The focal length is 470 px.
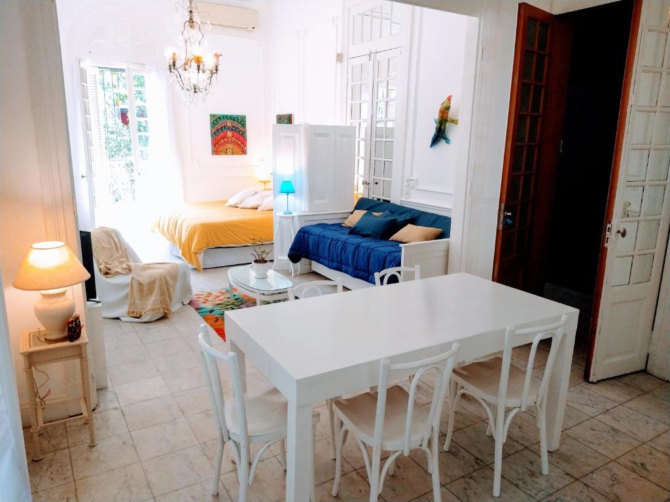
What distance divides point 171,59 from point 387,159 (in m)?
2.92

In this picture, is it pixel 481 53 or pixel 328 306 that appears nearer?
pixel 328 306

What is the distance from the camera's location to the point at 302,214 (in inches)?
230

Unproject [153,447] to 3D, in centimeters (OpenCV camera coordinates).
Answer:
(-99, 107, 259)

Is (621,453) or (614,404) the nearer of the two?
(621,453)

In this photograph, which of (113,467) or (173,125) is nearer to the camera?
(113,467)

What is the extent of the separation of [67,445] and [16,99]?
1859 mm

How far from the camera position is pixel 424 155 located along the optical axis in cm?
535

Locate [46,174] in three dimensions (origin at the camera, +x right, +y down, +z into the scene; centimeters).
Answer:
(-155, -41, 254)

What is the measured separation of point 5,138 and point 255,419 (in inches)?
75.0

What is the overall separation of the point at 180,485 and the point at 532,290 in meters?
3.28

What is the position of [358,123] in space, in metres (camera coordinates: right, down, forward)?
(0.31, -1.72, 6.40)

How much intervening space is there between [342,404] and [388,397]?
235mm

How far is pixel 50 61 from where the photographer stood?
2.45 meters

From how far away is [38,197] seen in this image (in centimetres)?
256

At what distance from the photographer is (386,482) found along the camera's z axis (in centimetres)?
233

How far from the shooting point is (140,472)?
2.39 m

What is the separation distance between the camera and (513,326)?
228cm

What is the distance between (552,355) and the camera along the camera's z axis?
2.21m

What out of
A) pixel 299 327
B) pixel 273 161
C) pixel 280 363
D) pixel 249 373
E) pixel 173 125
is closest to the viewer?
pixel 280 363

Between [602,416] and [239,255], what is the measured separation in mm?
4533

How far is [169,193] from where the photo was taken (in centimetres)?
776

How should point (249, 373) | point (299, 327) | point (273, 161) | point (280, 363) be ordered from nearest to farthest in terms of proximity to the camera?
point (280, 363)
point (299, 327)
point (249, 373)
point (273, 161)
